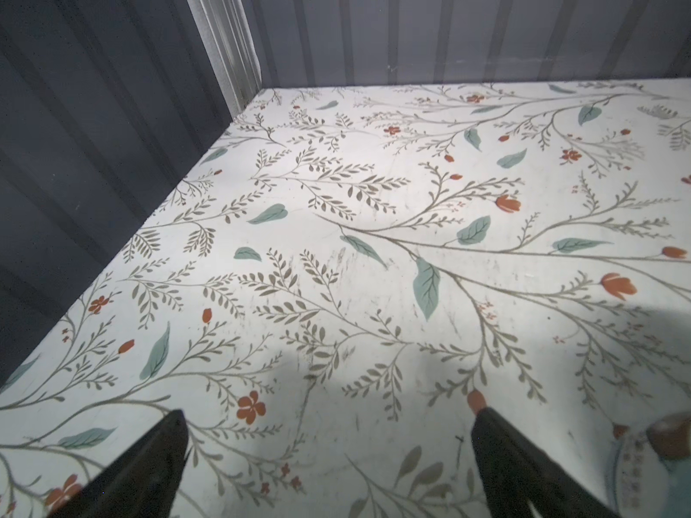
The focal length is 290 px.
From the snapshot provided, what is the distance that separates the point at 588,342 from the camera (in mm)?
148

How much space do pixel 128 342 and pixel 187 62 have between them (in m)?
0.32

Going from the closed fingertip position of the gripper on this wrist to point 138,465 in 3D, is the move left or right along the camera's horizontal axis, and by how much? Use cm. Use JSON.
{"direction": "left", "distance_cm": 4.5}

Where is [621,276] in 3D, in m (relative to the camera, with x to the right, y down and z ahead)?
(0.150, 0.009, 0.167)

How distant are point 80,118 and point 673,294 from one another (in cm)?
42.2

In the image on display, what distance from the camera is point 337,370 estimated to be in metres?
0.15

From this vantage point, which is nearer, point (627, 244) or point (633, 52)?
point (627, 244)

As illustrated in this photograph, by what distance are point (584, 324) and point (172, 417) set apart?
18.5 cm

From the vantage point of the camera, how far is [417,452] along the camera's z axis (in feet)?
0.41

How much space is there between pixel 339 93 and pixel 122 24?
0.22 metres

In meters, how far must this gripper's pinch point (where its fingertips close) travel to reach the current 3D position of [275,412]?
0.06

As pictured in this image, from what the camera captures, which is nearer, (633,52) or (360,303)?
(360,303)

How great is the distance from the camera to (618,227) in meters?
0.19

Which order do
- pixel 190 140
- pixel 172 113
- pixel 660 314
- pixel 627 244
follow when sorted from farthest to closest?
pixel 190 140, pixel 172 113, pixel 627 244, pixel 660 314

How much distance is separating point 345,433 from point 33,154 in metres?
0.29

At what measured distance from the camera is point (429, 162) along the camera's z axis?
24.6cm

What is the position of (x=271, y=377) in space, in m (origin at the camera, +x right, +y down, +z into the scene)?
(-0.040, 0.058, 0.152)

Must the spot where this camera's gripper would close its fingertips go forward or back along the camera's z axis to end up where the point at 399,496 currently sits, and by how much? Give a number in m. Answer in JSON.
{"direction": "forward", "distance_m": 0.024}

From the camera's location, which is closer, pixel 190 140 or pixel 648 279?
pixel 648 279

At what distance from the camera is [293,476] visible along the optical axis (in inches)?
4.91

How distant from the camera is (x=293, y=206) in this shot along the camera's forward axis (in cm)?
23.1

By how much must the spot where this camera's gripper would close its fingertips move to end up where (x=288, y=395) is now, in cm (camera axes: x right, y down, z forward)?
(-2.3, 1.3, 5.1)

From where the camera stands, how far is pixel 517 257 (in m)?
0.18

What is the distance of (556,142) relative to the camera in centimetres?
24.3

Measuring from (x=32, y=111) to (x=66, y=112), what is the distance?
2.3 cm

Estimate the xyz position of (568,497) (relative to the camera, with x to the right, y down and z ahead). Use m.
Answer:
(0.046, 0.047, 0.063)

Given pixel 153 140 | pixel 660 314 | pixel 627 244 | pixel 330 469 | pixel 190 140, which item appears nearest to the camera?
pixel 330 469
